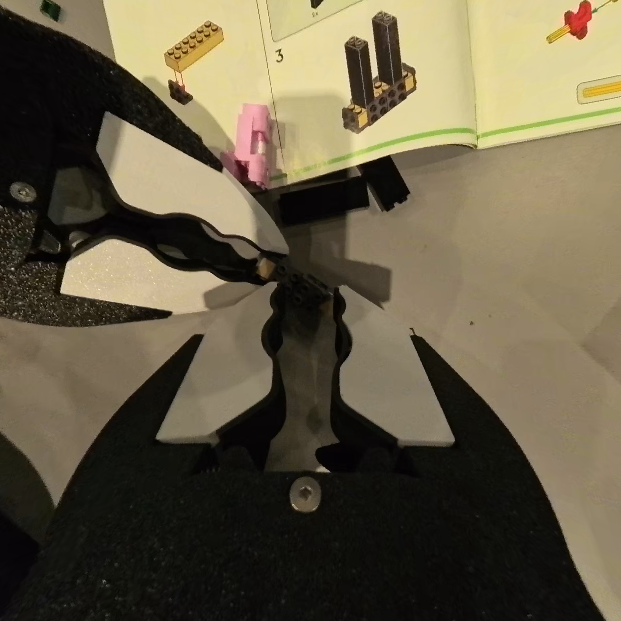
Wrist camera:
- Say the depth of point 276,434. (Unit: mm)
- 76 mm
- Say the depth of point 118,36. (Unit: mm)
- 150 mm
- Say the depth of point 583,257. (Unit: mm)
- 153 mm
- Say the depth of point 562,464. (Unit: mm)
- 169 mm
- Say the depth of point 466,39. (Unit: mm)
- 134 mm
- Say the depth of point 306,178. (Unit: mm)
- 151 mm
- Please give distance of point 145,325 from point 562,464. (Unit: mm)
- 275 mm
